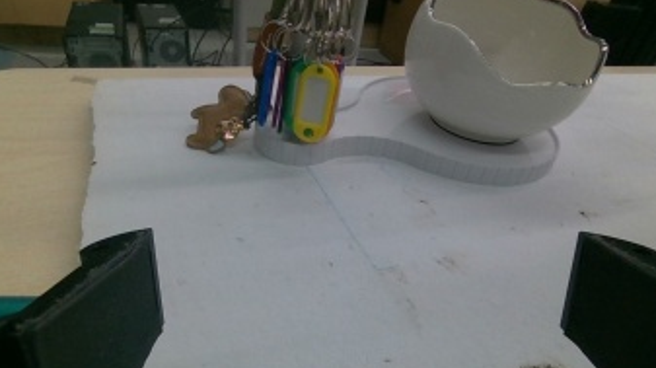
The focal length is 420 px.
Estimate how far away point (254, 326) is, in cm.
18.3
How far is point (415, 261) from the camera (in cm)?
22.8
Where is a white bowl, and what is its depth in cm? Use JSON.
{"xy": [507, 57], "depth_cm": 35.7}
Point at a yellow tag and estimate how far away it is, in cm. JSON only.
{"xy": [318, 82], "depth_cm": 25.7}
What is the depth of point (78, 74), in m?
0.400
